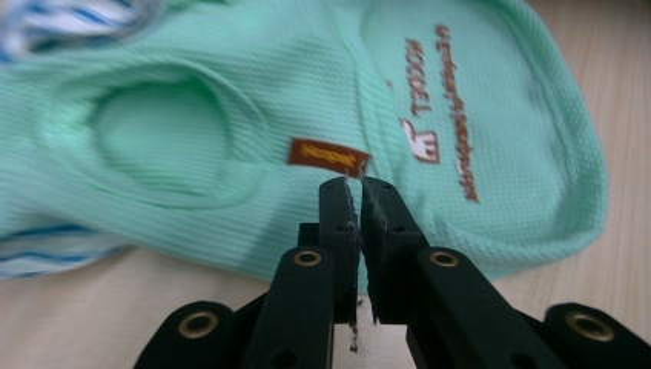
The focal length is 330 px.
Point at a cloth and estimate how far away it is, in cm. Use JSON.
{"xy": [152, 125], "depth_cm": 11.8}
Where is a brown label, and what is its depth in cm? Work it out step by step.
Location: (320, 154)
Opposite edges: (290, 149), (365, 165)
Span in the image = sqrt((365 - 290)^2 + (165 - 149)^2) = 77 px
Real span: about 2.8 cm
Distance from the camera = focal length * real span / span in the image = 330 * 2.8 / 77 = 12.0 cm
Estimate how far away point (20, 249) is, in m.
0.09
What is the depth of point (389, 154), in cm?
12.6
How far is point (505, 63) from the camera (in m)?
0.17
